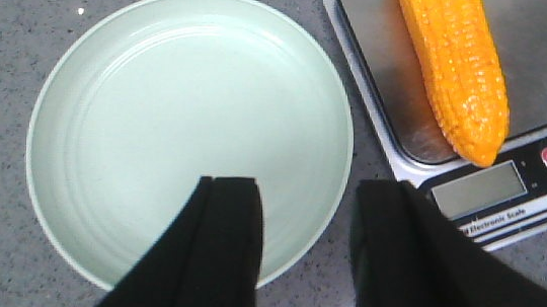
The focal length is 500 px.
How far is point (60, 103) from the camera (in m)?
0.317
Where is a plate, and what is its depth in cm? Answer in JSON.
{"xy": [192, 84], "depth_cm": 33.4}
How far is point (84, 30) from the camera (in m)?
0.354
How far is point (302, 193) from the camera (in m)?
0.309
